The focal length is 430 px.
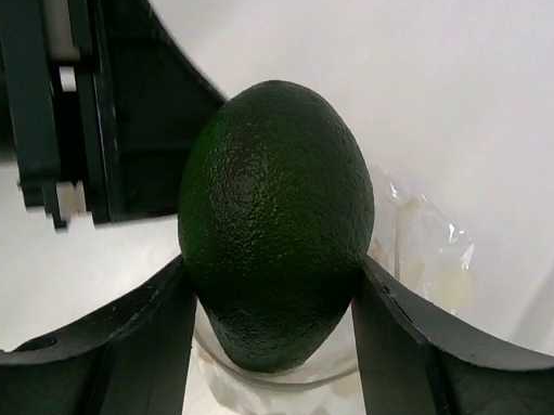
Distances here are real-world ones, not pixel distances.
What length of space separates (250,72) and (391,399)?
325 mm

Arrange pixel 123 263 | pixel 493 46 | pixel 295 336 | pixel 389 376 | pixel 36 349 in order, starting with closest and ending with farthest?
pixel 36 349 → pixel 389 376 → pixel 295 336 → pixel 123 263 → pixel 493 46

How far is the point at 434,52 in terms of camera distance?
0.35m

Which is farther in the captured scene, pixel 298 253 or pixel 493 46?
pixel 493 46

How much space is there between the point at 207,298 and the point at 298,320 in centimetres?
2.7

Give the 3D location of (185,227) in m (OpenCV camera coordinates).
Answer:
(-0.026, 0.006, 0.121)

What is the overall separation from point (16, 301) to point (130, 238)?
0.325ft

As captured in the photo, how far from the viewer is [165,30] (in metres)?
0.14

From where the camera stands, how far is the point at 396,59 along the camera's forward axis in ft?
1.17

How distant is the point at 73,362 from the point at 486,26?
15.87 inches

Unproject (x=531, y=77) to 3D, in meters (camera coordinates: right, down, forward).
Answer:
(0.205, -0.105, 0.334)

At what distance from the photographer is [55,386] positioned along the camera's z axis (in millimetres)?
53

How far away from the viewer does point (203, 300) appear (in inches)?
4.97

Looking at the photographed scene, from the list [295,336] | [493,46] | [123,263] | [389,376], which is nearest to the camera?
[389,376]

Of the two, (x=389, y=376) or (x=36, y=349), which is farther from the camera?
(x=389, y=376)

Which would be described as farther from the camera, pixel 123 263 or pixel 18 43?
pixel 123 263

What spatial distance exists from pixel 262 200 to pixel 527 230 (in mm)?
259

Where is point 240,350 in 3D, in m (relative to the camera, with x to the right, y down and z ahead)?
(-0.011, 0.044, 0.132)

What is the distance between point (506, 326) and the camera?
0.898ft

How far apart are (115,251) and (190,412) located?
13.1 cm

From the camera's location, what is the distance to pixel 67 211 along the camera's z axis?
0.12m

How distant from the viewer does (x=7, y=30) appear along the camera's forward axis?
4.34 inches

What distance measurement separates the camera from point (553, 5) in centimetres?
35.5
